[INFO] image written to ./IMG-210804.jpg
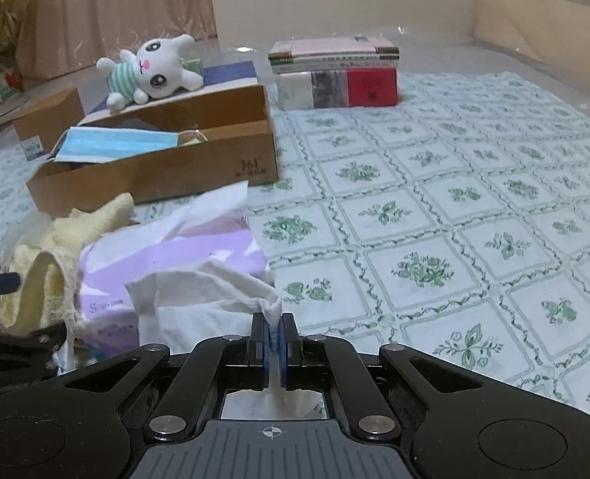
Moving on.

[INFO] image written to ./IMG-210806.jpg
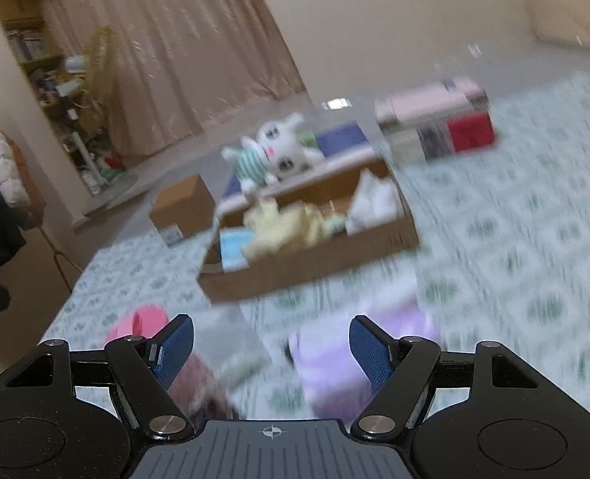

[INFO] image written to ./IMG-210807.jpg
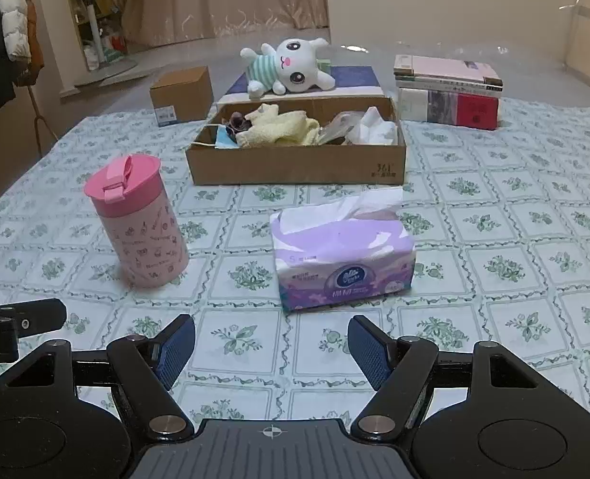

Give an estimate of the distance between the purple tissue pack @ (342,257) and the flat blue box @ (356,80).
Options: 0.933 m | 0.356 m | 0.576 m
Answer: 0.576 m
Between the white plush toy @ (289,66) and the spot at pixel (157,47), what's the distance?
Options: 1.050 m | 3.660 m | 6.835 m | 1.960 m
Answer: 1.960 m
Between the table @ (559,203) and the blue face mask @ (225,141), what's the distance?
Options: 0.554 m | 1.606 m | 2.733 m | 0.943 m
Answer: 0.554 m
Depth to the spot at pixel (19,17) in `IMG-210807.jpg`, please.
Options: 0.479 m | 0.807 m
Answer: 0.807 m
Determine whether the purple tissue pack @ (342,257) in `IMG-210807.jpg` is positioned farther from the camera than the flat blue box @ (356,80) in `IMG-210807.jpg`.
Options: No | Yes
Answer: No
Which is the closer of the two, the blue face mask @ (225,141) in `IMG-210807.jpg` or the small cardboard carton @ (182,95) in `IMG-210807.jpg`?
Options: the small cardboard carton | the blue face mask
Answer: the blue face mask
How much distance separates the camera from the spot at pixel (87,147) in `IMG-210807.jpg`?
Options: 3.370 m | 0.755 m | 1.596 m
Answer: 0.755 m
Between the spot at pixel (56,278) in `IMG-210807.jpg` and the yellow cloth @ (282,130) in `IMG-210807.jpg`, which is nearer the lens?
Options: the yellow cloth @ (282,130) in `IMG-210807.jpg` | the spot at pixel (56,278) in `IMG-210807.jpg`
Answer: the spot at pixel (56,278) in `IMG-210807.jpg`
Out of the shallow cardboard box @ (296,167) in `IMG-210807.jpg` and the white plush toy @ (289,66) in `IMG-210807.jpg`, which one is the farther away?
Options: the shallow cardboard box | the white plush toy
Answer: the white plush toy
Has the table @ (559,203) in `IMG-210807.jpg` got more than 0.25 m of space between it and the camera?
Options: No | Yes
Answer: Yes
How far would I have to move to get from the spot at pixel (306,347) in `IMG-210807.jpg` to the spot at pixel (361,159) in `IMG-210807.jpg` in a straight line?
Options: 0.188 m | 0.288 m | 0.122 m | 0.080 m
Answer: 0.288 m
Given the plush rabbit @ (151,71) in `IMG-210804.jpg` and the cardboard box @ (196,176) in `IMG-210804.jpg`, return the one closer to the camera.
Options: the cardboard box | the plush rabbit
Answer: the cardboard box
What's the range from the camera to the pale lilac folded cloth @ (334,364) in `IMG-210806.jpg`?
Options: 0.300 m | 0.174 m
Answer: 0.300 m
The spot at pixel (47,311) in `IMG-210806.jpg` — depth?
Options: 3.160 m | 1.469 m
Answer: 1.469 m
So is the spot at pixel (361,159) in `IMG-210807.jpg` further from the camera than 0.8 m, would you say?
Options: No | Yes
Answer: No
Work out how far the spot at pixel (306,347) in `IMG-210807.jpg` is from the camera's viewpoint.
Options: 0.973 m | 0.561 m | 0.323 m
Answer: 0.323 m
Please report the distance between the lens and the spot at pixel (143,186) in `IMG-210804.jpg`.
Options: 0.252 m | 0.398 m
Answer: 0.398 m
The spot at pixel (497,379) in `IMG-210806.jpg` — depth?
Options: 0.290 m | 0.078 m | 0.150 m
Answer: 0.078 m
